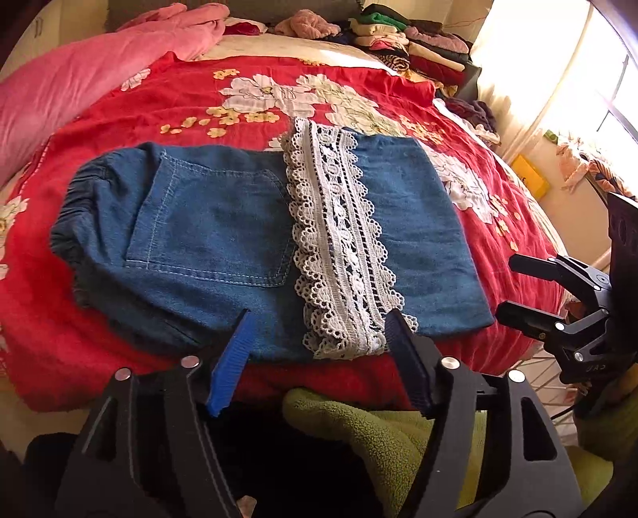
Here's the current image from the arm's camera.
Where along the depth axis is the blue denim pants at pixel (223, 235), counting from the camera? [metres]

0.149

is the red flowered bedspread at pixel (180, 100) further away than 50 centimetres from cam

No.

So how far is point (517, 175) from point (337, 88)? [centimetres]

151.2

